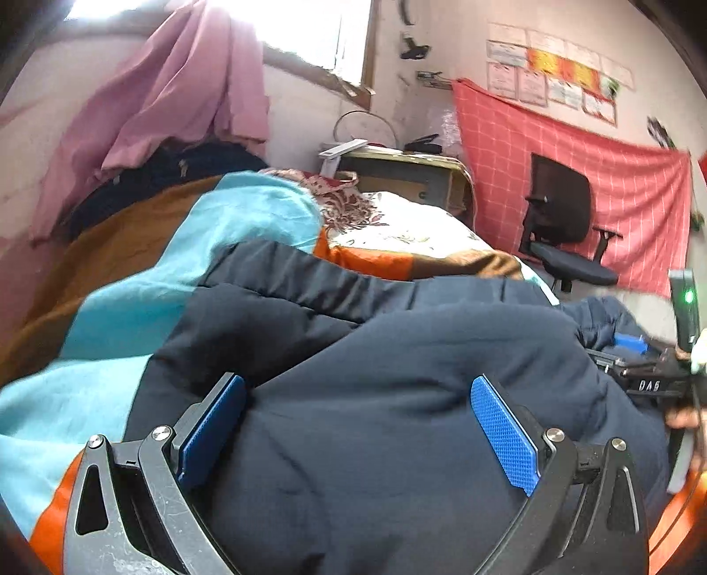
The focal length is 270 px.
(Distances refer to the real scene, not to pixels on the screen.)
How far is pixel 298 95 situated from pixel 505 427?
78.7 centimetres

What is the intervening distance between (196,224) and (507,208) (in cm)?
160.7

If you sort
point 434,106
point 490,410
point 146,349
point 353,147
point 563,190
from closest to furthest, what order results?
point 490,410
point 146,349
point 353,147
point 563,190
point 434,106

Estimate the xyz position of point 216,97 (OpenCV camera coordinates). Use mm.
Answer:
(-226, -328, 310)

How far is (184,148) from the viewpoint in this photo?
32.0 cm

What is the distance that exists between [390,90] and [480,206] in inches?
33.18

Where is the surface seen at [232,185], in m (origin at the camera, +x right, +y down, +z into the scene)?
(-0.147, -0.136, 0.283)

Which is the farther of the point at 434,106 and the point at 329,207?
the point at 434,106

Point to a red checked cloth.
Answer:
[619,186]

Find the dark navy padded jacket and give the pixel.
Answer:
[398, 398]

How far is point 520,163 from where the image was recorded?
1.22 meters

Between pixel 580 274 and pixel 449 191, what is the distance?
0.81m

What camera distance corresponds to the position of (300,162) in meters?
0.66

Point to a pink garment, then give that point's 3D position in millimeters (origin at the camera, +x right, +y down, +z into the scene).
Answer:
[186, 97], at (-254, -302, 265)

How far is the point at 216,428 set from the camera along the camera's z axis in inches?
3.10

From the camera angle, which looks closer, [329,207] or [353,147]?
[329,207]

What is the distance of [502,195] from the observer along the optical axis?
134.0 cm

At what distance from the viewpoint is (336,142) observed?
75.3 cm

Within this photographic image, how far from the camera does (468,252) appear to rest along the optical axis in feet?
1.08

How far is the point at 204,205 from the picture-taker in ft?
0.82
